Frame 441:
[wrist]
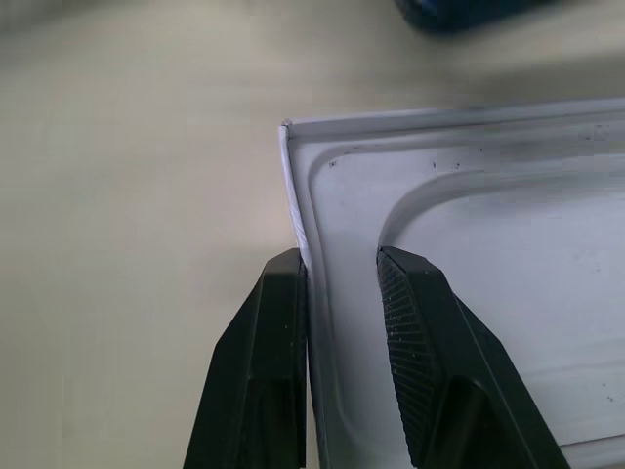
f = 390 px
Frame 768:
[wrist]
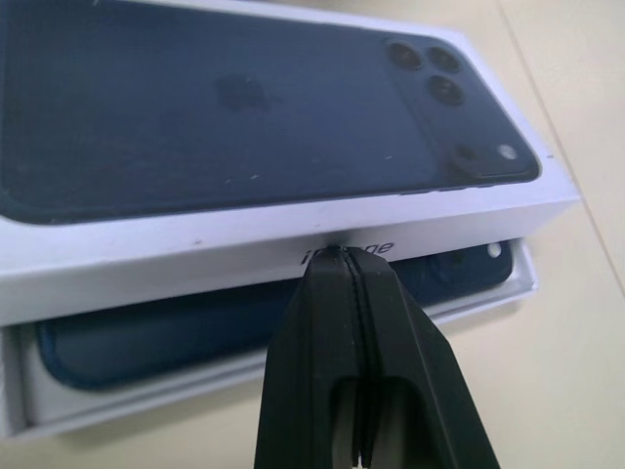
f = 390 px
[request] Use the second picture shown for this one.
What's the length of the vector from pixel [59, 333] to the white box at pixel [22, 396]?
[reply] ~0.6 in.
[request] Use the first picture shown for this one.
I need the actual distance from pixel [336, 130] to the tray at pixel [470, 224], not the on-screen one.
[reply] ~1.9 in.
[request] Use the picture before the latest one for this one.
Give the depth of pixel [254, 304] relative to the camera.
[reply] ~2.9 in.
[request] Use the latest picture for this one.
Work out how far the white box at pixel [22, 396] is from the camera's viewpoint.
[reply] ~3.6 in.
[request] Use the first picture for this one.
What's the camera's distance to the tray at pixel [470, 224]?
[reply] ~4.4 in.
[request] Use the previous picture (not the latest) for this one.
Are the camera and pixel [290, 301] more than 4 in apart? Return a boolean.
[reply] False
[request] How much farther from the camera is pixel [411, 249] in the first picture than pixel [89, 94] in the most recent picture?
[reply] 0.9 in.
